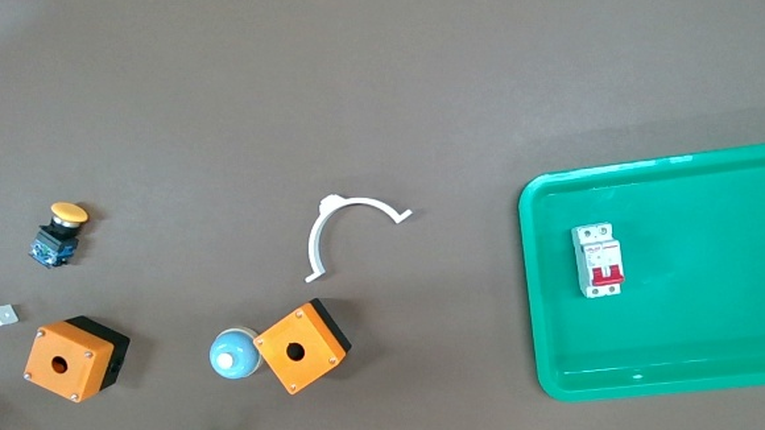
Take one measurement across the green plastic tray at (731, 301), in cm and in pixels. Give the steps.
Actual size ≈ 26.2 cm
Edges: (674, 157), (700, 389)
Apparent size = √((700 − 674)² + (389 − 157)²) = 233 px
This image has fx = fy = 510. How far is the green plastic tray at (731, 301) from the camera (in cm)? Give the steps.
Depth = focal length × actual size ÷ apparent size = 510 × 26.2 ÷ 233 = 57.3 cm
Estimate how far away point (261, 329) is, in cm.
64.2
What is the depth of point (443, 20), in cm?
57.0
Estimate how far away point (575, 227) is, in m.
0.581
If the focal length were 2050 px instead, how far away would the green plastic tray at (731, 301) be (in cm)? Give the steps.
Depth = focal length × actual size ÷ apparent size = 2050 × 26.2 ÷ 233 = 230.5 cm
